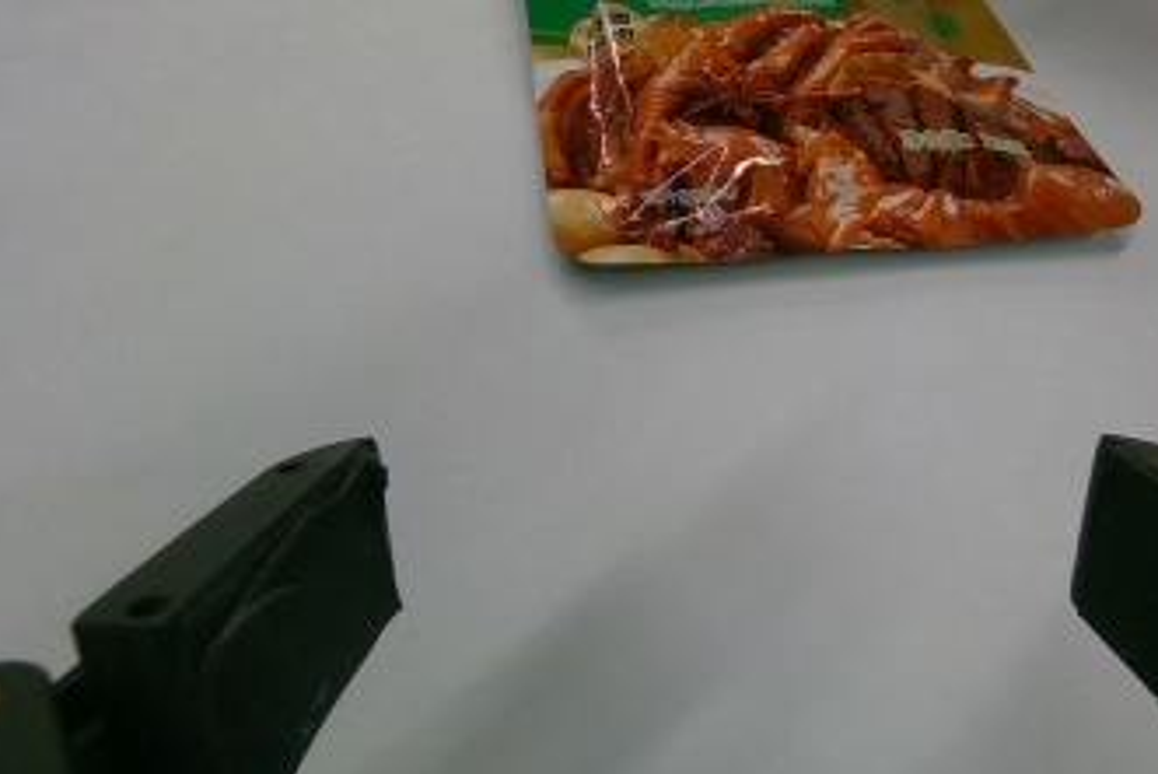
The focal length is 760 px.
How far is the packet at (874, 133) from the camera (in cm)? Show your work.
Physical size: about 16.3 cm
Opposite edges: (540, 133), (1079, 133)
Size in pixels = 1079 - 540 = 539 px
Distance from the camera = focal length * physical size / size in pixels = 760 * 16.3 / 539 = 23.0 cm
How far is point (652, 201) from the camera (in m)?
0.196
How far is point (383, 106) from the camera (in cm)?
22.0
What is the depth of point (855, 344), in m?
0.191
